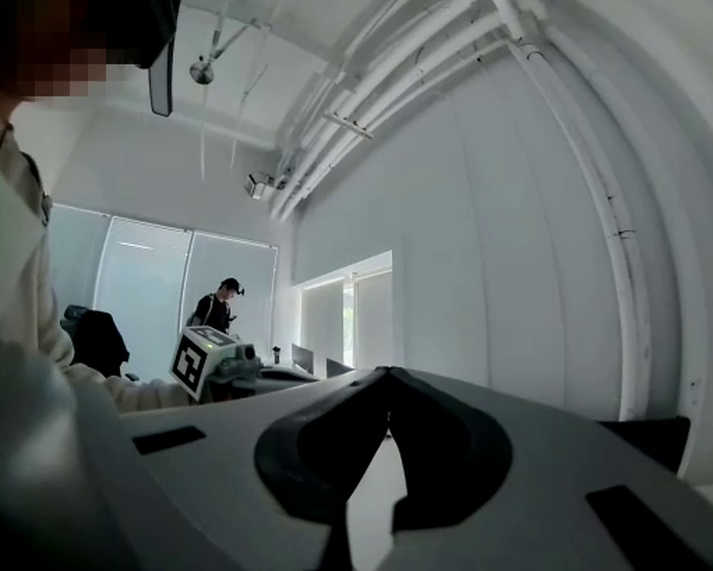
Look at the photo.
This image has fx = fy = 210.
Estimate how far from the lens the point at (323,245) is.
The camera is 2.34 metres from the point at (323,245).
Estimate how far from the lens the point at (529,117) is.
The camera is 0.61 metres from the point at (529,117).
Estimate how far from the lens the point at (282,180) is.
The camera is 2.55 metres from the point at (282,180).
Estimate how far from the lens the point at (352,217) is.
The camera is 1.87 metres from the point at (352,217).
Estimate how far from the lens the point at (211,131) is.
The camera is 2.48 metres from the point at (211,131).
